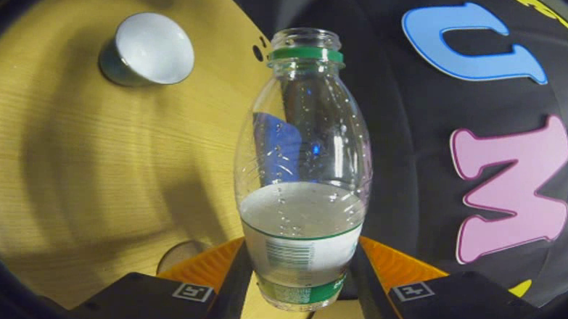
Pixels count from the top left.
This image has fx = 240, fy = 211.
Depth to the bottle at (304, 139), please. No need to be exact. That's 9 cm.
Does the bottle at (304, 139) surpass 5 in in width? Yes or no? no
